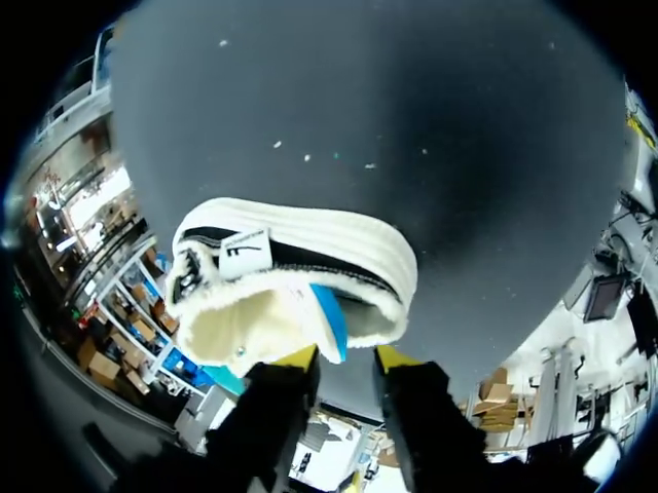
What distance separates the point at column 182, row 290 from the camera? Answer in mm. around 111 millimeters
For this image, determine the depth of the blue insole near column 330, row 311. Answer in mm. around 102 millimeters
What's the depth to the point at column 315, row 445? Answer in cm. around 222.3 centimeters
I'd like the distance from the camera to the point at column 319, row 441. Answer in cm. around 226.8 centimeters
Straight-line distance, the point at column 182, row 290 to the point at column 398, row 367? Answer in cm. around 13.3 centimeters
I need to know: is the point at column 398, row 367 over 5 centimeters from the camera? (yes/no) yes
